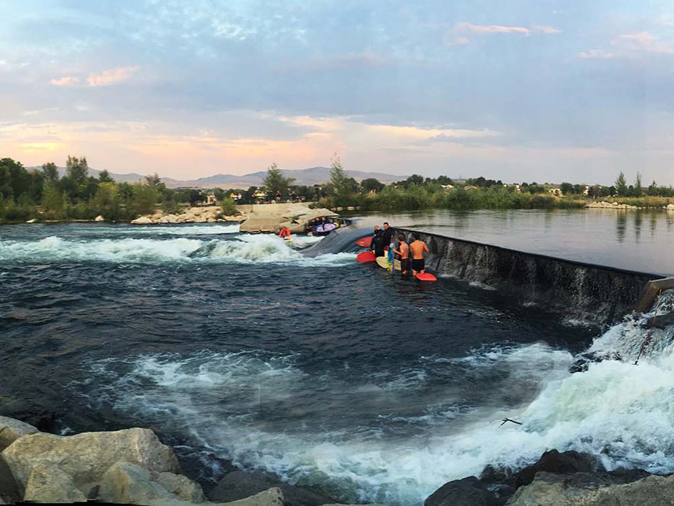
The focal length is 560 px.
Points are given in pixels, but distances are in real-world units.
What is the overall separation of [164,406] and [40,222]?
54749 mm

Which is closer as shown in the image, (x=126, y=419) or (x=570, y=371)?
(x=126, y=419)

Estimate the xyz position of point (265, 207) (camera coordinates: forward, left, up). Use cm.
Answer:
(6195, 769, 490)

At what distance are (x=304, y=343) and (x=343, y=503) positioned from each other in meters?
6.43

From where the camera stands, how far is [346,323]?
13.7m

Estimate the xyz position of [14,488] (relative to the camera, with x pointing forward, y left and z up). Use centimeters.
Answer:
(527, 290, -212)

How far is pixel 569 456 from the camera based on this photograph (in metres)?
5.97

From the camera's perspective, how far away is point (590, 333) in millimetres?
12300

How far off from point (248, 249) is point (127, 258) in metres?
5.55

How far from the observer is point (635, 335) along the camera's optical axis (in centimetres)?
1067

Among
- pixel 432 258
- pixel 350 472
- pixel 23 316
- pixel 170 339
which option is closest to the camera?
pixel 350 472

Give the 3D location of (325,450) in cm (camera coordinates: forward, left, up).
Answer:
(716, 13, -249)

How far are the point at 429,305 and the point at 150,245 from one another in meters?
19.1

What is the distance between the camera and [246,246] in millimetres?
27009

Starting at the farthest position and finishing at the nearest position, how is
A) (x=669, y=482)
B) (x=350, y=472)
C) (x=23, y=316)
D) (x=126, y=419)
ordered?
(x=23, y=316) > (x=126, y=419) > (x=350, y=472) > (x=669, y=482)

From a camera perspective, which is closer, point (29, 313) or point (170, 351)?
point (170, 351)

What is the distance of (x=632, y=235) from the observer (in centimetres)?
2645

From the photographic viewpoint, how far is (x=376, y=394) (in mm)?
9079

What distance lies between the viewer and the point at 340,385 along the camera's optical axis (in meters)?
9.53

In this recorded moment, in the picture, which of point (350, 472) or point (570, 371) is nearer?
point (350, 472)

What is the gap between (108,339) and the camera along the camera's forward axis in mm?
12657

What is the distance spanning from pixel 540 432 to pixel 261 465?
3605mm

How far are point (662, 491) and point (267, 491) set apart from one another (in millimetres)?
3182
